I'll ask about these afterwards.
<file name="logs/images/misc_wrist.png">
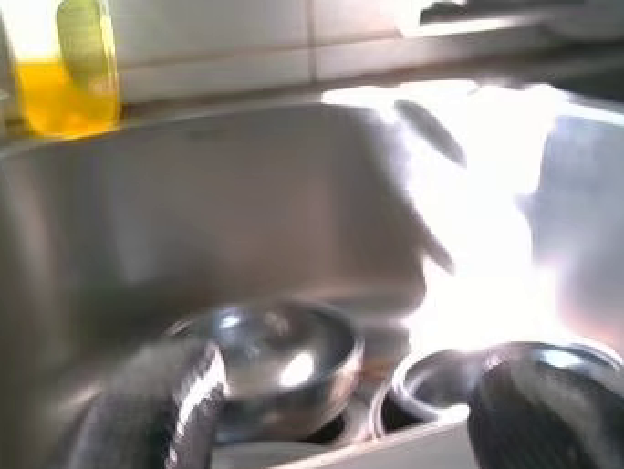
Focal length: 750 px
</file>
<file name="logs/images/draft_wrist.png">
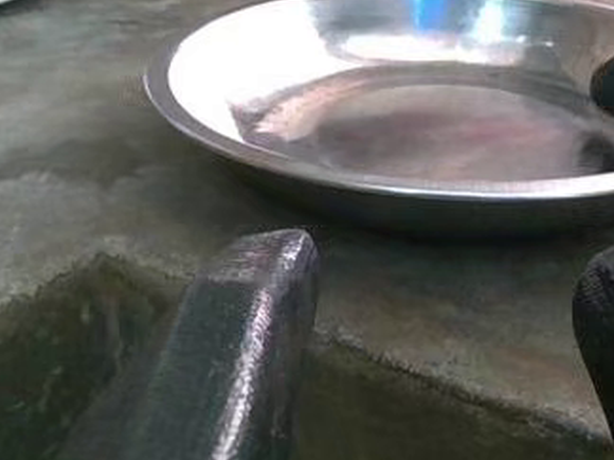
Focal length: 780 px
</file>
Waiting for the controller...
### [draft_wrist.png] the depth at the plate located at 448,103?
about 10.8 inches

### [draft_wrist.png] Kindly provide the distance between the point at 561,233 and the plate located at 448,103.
about 4.0 inches

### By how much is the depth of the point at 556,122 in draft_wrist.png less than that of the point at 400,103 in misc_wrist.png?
14.4 inches

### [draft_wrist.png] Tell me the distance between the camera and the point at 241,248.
about 3.6 inches

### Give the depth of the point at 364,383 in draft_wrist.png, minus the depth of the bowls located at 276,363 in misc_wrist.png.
-15.2 inches

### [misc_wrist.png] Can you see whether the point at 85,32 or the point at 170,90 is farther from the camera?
the point at 170,90

